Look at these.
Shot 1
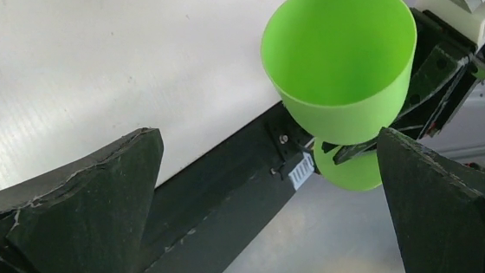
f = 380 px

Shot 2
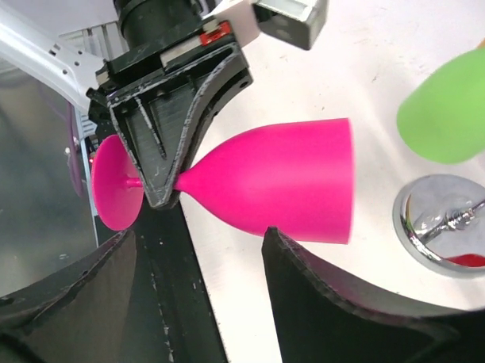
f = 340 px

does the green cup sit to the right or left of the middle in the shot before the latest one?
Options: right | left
right
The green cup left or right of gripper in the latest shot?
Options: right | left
right
